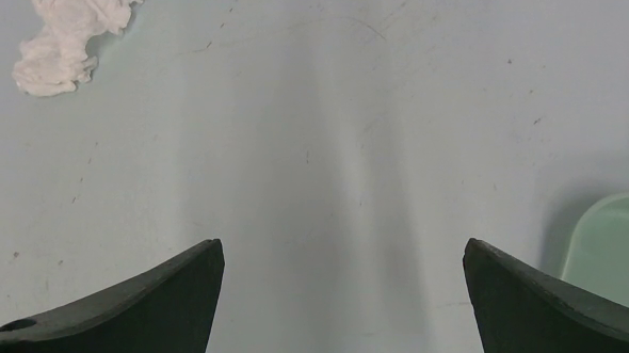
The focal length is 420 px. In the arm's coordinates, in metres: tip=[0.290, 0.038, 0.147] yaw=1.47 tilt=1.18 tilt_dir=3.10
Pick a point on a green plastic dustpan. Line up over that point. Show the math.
Green plastic dustpan: at (624, 257)
Spot straight below the gripper: (370, 283)
Offset right in the image ~ 0.157 m
Offset up in the image ~ 0.013 m
Image right, in the arm's axes = (cos(yaw), sin(yaw)) = (cos(1.47), sin(1.47)) = (0.101, 0.995)
Image up, in the arm's axes = (-sin(yaw), cos(yaw)) = (-0.995, 0.101)
Move = offset right * image right + offset up * image up = 0.157 * (0.101, 0.995) + 0.013 * (-0.995, 0.101) = (0.003, 0.158) m
New position = tip + move = (0.290, 0.038) + (0.003, 0.158) = (0.293, 0.196) m
Length of the move = sqrt(0.003**2 + 0.158**2) = 0.158 m
Lined up before the move (within 0.02 m)? 0.158 >= 0.02, so no
